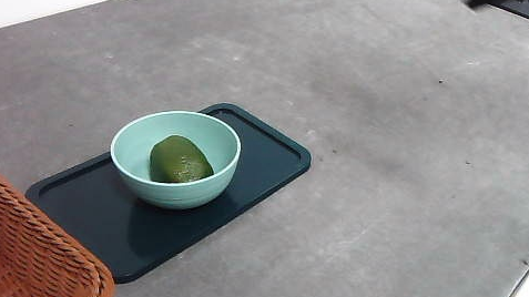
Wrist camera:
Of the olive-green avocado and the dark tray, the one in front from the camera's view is the olive-green avocado.
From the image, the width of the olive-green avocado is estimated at 5.4 cm.
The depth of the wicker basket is 41.3 cm.
